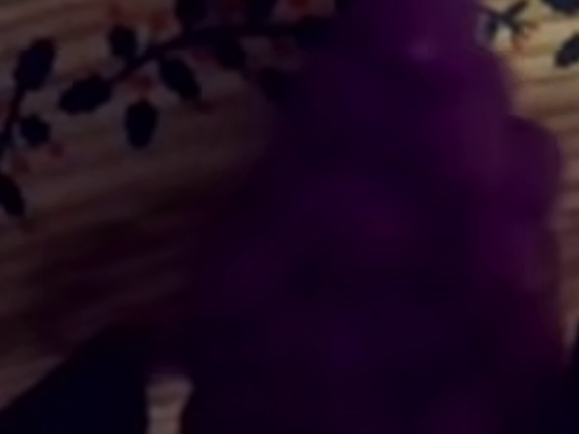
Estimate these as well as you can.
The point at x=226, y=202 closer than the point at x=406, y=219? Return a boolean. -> false
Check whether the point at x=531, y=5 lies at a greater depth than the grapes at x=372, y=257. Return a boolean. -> true
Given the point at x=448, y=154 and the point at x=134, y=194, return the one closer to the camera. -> the point at x=448, y=154
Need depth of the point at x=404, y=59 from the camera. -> roughly 3.8 inches
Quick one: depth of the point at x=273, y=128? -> roughly 4.9 inches
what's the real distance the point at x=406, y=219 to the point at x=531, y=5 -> roughly 2.0 inches
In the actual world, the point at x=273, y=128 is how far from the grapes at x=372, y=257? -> roughly 1.4 inches
